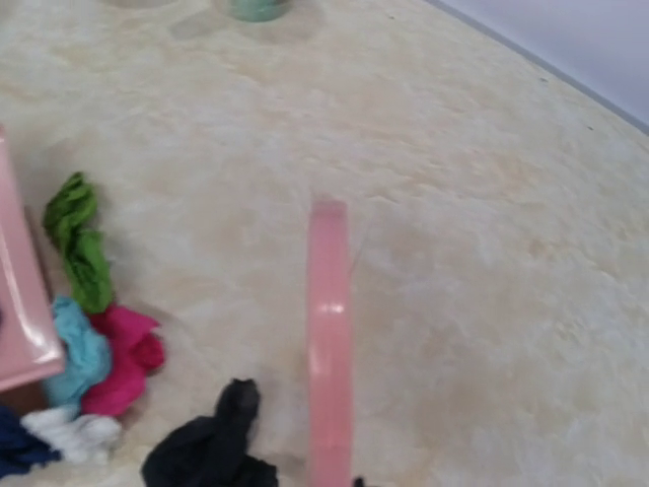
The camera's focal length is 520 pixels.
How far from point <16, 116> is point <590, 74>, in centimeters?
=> About 58.3 cm.
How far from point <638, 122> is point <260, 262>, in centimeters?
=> About 49.5 cm.
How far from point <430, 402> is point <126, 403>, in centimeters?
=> About 18.8 cm.
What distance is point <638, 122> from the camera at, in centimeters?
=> It's roughly 54.9 cm from the lens.
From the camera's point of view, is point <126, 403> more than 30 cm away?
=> No
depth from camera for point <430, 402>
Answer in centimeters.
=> That's 32.6 cm.
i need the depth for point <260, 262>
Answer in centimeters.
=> 33.7 cm.
